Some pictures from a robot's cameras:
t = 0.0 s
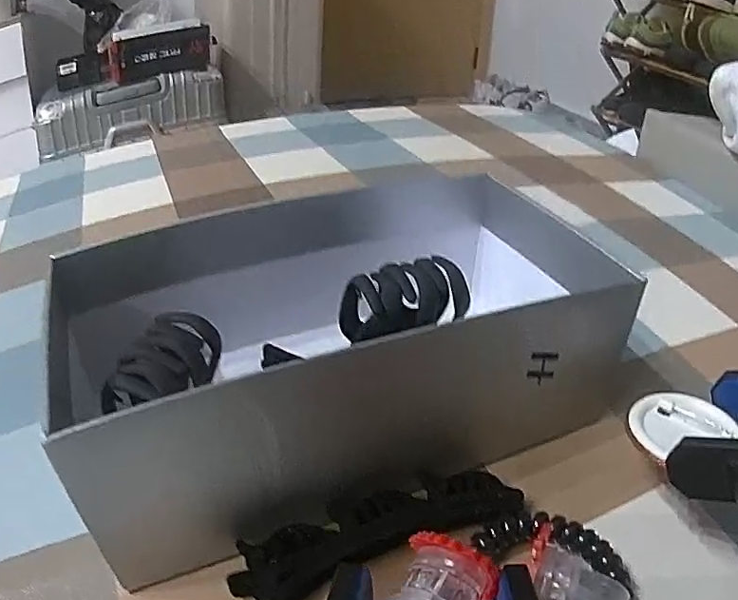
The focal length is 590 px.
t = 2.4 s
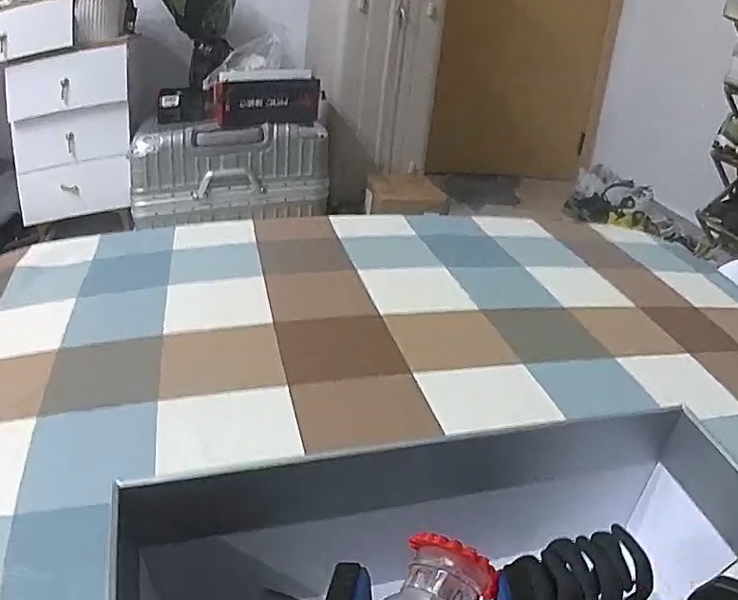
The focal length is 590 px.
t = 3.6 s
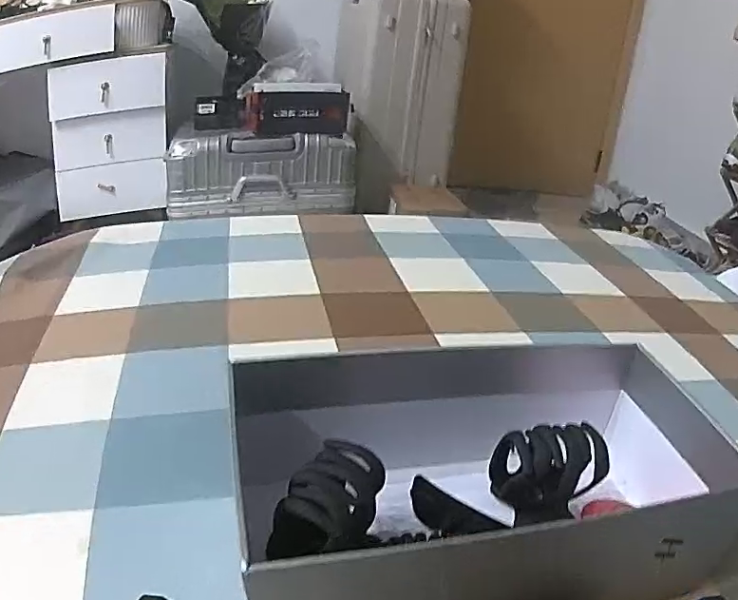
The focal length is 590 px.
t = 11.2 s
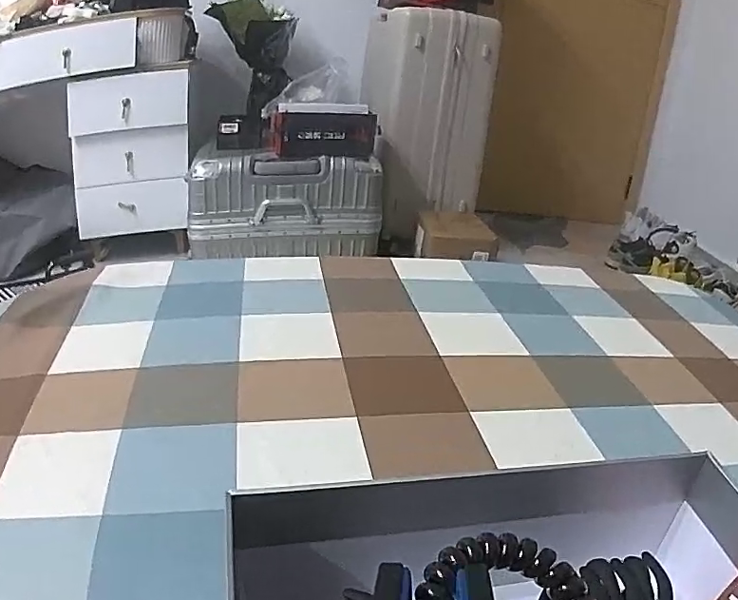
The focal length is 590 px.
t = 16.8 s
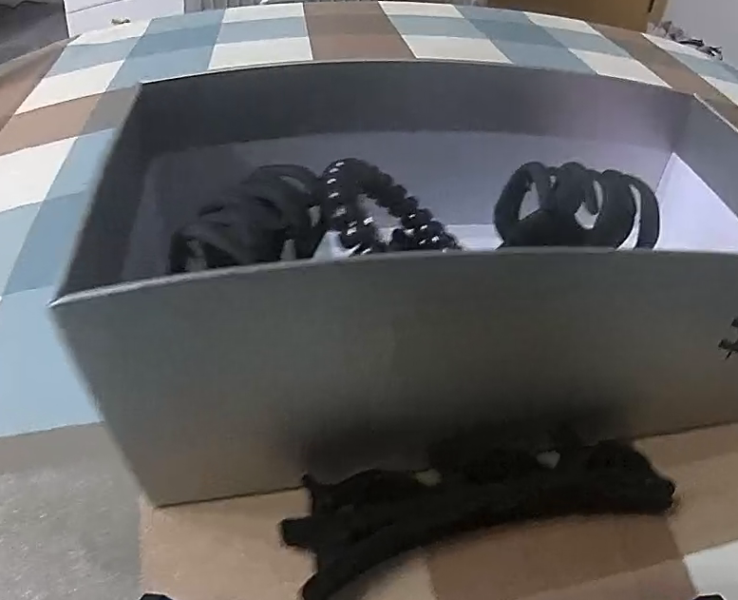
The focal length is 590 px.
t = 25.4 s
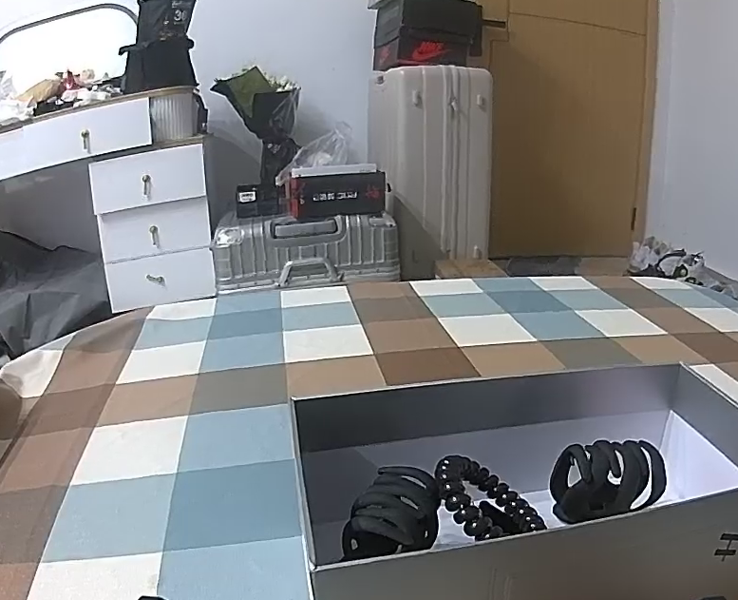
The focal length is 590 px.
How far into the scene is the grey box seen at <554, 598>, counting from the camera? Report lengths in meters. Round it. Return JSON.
{"value_m": 0.15}
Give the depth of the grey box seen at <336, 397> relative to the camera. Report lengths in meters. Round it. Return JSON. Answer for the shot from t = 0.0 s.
{"value_m": 0.15}
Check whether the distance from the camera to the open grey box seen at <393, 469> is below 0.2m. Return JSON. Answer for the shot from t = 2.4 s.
{"value": true}
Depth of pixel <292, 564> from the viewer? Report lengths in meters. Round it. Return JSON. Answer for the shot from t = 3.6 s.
{"value_m": 0.13}
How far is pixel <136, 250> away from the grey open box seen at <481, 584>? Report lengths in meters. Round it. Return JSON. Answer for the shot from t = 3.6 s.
{"value_m": 0.42}
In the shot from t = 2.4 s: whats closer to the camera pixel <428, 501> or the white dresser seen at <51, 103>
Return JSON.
{"value": "pixel <428, 501>"}
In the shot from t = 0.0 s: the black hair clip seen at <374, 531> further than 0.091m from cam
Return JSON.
{"value": true}
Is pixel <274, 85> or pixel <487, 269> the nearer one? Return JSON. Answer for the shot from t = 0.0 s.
{"value": "pixel <487, 269>"}
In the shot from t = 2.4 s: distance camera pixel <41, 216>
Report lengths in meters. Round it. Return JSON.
{"value_m": 1.48}
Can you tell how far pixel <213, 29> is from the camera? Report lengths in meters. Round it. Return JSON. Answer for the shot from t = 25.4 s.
{"value_m": 1.86}
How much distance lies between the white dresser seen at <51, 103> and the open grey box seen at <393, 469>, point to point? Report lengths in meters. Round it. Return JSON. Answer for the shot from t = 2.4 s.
{"value_m": 1.57}
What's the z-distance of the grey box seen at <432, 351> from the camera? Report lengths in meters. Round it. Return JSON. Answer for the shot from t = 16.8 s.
{"value_m": 0.11}
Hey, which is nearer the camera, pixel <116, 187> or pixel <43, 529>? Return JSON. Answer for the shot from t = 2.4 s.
{"value": "pixel <43, 529>"}
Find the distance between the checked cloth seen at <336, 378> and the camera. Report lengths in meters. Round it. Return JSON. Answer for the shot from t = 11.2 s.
{"value_m": 0.35}
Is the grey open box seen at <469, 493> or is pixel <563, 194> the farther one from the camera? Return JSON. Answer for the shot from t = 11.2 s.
{"value": "pixel <563, 194>"}
